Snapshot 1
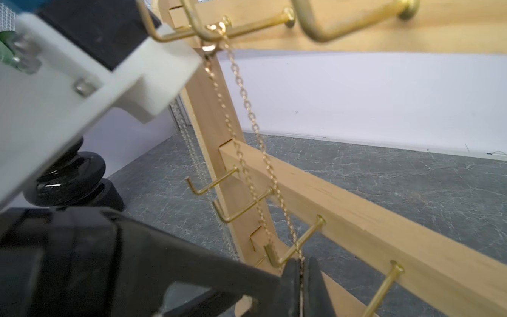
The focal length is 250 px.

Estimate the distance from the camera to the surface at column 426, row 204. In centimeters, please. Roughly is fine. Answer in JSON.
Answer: {"estimate_cm": 32}
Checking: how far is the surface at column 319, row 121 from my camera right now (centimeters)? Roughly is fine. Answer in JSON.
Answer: {"estimate_cm": 53}
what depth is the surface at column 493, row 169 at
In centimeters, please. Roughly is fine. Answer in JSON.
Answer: {"estimate_cm": 32}
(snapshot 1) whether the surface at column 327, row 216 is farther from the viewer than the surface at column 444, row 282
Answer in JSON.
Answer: {"estimate": true}
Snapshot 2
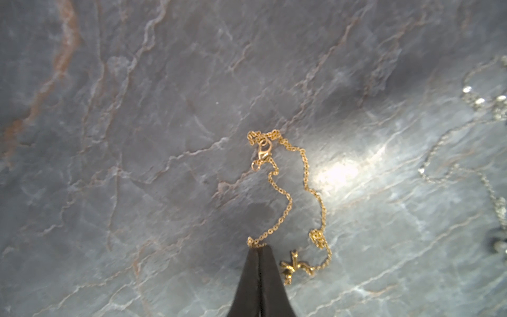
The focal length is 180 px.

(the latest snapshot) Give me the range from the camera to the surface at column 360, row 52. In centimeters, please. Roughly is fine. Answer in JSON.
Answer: {"estimate_cm": 8}
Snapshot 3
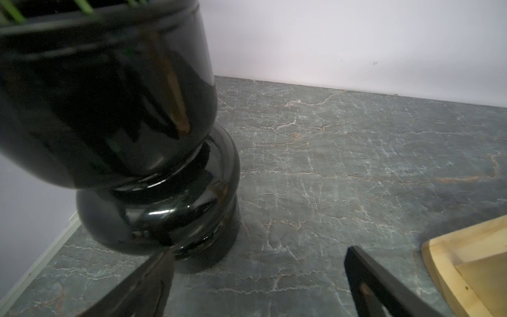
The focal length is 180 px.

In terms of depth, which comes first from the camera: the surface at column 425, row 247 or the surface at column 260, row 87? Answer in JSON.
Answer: {"estimate": "surface at column 425, row 247"}
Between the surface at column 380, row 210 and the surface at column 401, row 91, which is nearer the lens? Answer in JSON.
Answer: {"estimate": "surface at column 380, row 210"}
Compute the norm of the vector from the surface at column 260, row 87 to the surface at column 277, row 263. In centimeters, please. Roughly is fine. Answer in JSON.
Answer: {"estimate_cm": 32}
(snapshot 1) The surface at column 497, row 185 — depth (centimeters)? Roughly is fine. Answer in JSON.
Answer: {"estimate_cm": 30}
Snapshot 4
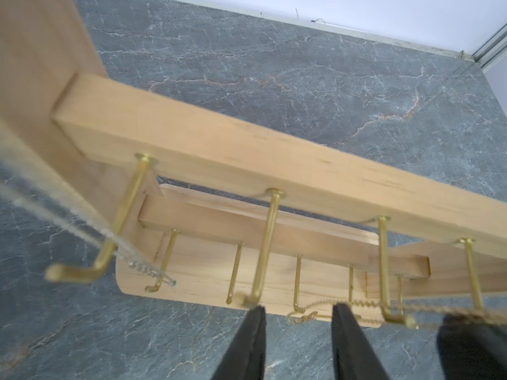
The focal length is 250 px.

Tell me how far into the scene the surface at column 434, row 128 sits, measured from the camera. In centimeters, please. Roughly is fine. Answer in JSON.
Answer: {"estimate_cm": 36}
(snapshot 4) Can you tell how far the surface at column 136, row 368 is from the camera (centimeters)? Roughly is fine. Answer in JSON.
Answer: {"estimate_cm": 21}
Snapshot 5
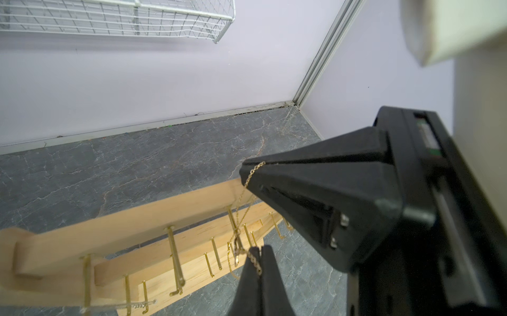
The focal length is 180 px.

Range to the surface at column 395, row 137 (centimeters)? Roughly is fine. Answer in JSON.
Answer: {"estimate_cm": 8}
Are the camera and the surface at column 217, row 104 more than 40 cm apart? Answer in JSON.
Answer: {"estimate": true}
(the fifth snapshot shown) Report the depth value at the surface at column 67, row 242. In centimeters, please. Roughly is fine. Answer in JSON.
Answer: {"estimate_cm": 9}
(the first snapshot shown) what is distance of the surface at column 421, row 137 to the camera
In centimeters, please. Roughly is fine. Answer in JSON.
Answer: {"estimate_cm": 42}
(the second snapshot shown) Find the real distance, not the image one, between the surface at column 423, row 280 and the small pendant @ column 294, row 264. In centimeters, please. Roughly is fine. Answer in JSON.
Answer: {"estimate_cm": 7}
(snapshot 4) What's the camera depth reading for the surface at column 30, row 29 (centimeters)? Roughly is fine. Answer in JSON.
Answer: {"estimate_cm": 6}
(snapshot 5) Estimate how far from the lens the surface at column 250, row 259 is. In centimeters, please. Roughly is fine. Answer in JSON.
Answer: {"estimate_cm": 8}
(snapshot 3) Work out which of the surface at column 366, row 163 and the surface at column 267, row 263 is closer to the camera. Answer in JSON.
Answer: {"estimate": "surface at column 267, row 263"}
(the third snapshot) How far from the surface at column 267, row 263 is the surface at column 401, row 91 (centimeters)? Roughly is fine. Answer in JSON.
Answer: {"estimate_cm": 43}
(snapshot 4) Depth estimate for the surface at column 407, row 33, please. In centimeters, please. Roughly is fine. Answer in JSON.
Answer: {"estimate_cm": 44}
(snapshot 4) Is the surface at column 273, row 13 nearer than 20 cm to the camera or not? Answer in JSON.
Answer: {"estimate": false}
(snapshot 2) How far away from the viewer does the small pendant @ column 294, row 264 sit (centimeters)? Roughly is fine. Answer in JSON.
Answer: {"estimate_cm": 10}
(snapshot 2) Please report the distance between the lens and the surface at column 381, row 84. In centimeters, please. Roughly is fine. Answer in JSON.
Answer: {"estimate_cm": 8}
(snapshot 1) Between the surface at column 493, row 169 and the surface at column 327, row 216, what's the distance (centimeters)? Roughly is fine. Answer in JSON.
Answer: {"estimate_cm": 38}
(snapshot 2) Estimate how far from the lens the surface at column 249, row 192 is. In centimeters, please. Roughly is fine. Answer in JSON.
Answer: {"estimate_cm": 9}
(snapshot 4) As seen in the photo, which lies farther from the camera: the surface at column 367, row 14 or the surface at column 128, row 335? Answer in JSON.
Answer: {"estimate": "surface at column 367, row 14"}
